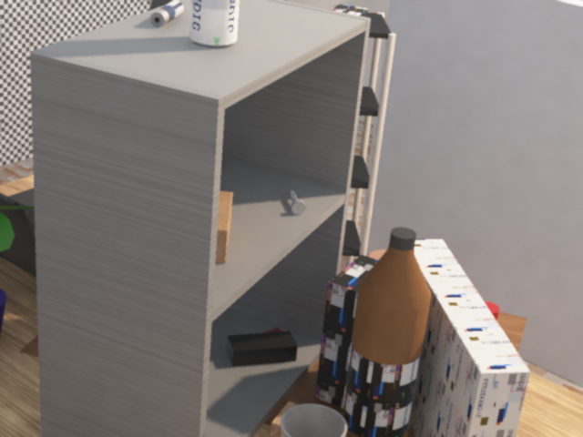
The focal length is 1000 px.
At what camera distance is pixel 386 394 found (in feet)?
4.010

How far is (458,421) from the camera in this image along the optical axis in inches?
46.26

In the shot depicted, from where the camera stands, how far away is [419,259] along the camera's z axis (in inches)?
52.73

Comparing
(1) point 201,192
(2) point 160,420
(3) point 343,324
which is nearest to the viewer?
(1) point 201,192

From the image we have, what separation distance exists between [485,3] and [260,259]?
1.874 metres

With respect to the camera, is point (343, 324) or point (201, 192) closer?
point (201, 192)

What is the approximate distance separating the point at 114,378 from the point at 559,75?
1.951m

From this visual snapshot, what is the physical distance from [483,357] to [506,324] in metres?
0.495

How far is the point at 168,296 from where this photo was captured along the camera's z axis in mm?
1080

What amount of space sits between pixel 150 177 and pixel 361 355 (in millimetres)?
361

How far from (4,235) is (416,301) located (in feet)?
1.803

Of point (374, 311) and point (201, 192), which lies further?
point (374, 311)

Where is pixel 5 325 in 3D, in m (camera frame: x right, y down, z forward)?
(-0.426, 0.159, 1.487)

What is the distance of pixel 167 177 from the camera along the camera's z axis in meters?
1.022

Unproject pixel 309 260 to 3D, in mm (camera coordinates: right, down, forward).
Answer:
(26, 62, 1456)

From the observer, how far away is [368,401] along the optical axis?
1.232m

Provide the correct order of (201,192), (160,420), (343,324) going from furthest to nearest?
(343,324), (160,420), (201,192)

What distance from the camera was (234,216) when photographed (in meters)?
1.296

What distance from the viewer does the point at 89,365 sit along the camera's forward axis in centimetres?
117.3

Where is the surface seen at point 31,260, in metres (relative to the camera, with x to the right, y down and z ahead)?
(-0.408, 0.066, 1.569)

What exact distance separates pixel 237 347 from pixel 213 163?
0.488 meters

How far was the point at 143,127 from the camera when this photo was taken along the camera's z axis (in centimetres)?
101.2
